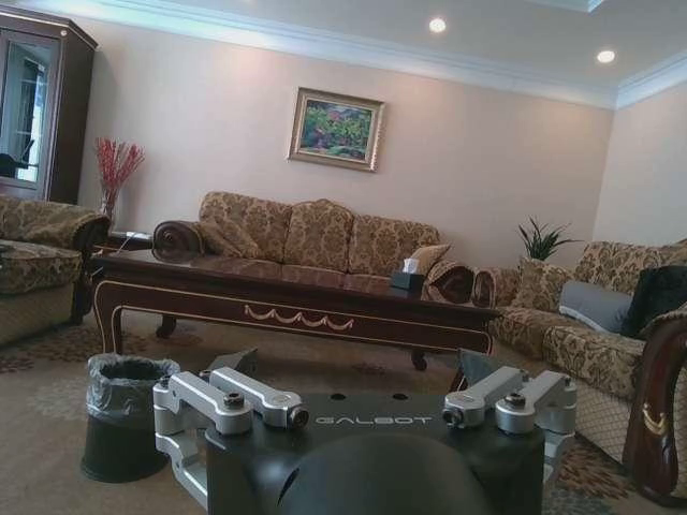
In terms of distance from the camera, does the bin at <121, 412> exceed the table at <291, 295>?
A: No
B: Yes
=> A
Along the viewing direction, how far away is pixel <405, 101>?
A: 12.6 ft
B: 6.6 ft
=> A
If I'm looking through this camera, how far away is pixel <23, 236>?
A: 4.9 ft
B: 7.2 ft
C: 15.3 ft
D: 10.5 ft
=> B
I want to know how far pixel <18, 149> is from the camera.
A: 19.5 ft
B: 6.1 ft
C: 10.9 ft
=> C
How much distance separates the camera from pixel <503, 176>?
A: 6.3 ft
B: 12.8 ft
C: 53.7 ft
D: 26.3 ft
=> B
